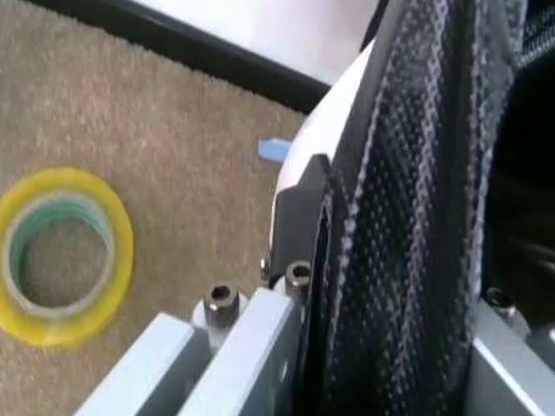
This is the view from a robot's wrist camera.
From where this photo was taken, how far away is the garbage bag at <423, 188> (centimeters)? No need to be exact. About 7 centimeters
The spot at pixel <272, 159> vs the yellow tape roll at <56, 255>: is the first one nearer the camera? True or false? False
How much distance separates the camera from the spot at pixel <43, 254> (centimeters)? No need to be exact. About 39 centimeters
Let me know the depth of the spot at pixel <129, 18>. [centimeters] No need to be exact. About 45 centimeters
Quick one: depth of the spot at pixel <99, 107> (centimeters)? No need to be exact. About 45 centimeters
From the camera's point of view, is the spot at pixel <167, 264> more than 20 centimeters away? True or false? True
